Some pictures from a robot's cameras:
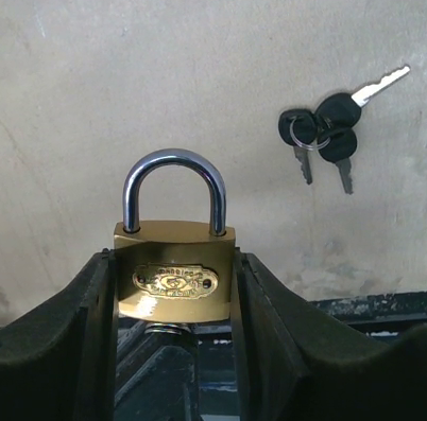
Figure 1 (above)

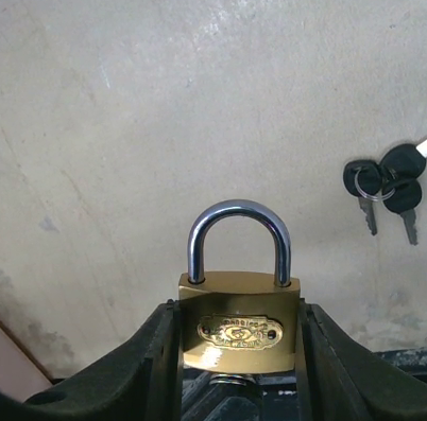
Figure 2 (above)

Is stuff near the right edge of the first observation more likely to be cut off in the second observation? yes
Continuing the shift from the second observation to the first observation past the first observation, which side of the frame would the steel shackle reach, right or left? left
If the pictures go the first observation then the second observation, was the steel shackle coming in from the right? no
